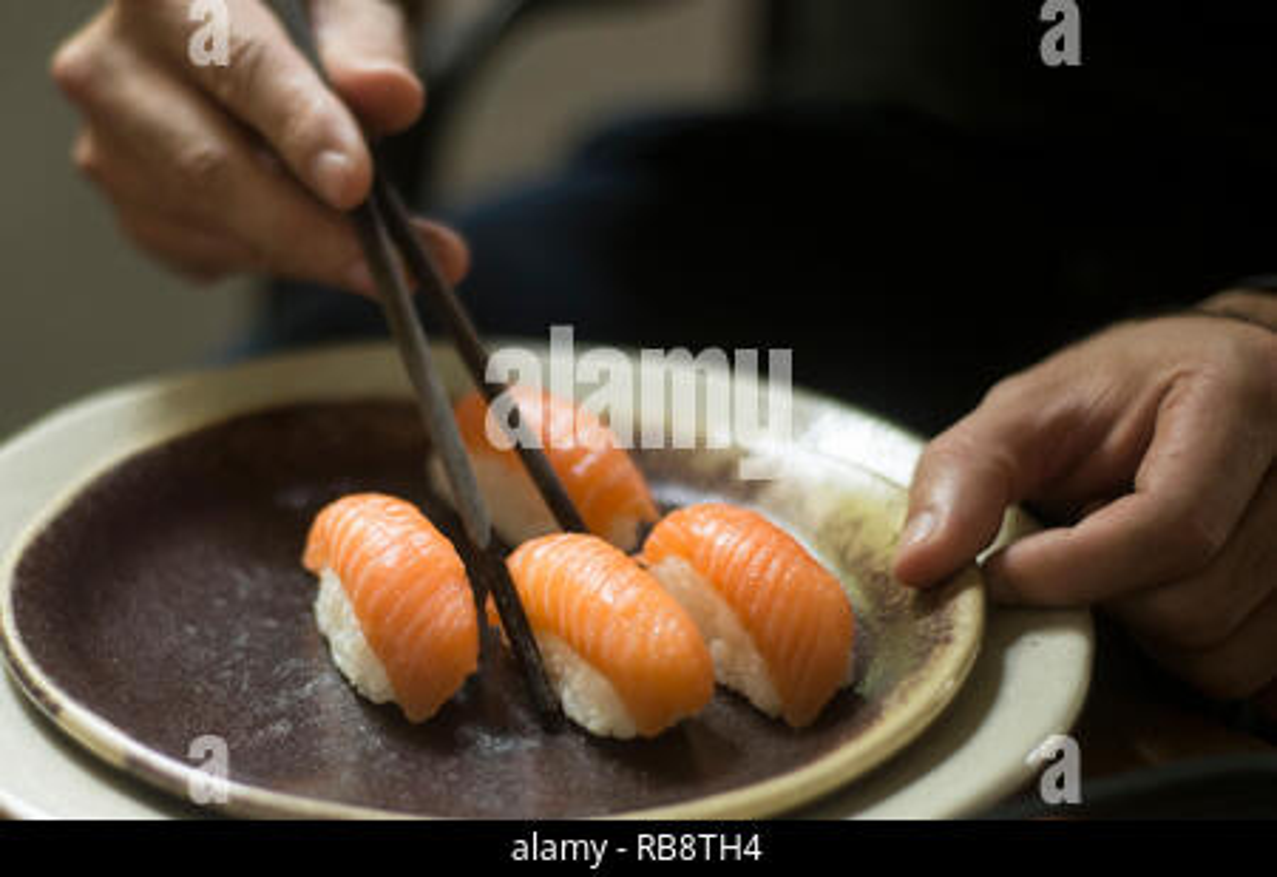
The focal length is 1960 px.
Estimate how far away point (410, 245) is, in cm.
49.9
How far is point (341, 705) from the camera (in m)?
0.42
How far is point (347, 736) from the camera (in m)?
0.41
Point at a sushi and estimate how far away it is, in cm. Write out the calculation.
Location: (393, 603)
Endpoints: (347, 498), (438, 708)
Apparent size = sqrt((438 - 347)^2 + (708 - 498)^2) = 229 px
Actual size: about 5.0 cm
Distance = focal length * actual size / apparent size = 1960 * 5.0 / 229 = 42.8 cm
